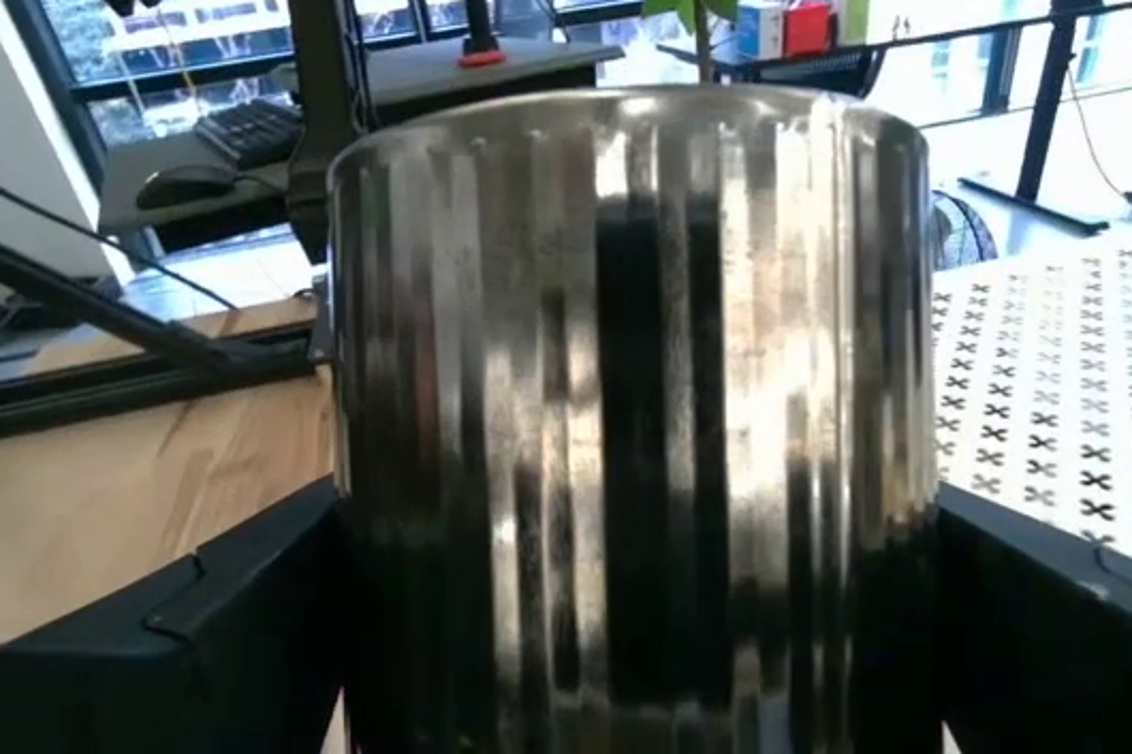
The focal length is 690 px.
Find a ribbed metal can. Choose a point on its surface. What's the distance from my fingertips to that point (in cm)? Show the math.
Where the fingertips would meet: pixel (636, 487), depth ≈ 10.9 cm
Ribbed metal can: pixel (633, 255), depth ≈ 6.3 cm
Ahead = object depth − fingertip depth = 6.3 − 10.9 = -4.6 cm
Right of the fingertips ≈ -0.5 cm
Down from the fingertips ≈ -2.9 cm
Straight-line distance = √(ahead² + right² + down²) = √((-4.6)² + (-0.5)² + (-2.9)²) = 5.5 cm
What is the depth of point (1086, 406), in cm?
19.1
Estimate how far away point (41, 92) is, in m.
2.85
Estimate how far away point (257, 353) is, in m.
0.58
